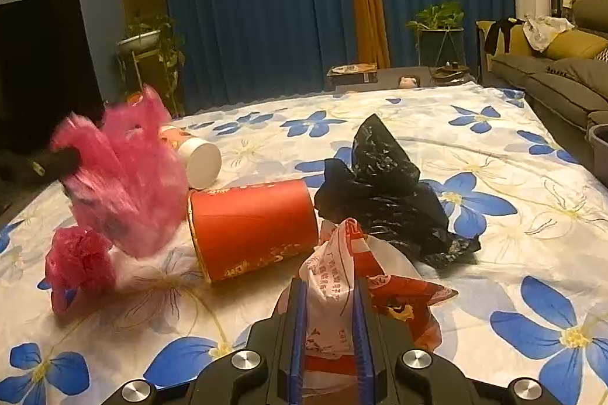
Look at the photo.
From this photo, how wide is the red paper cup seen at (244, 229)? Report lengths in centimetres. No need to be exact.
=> Looks like 6 centimetres.
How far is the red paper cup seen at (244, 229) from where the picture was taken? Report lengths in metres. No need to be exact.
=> 0.23 metres, roughly.
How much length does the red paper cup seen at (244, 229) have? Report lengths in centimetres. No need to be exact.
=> My estimate is 8 centimetres.
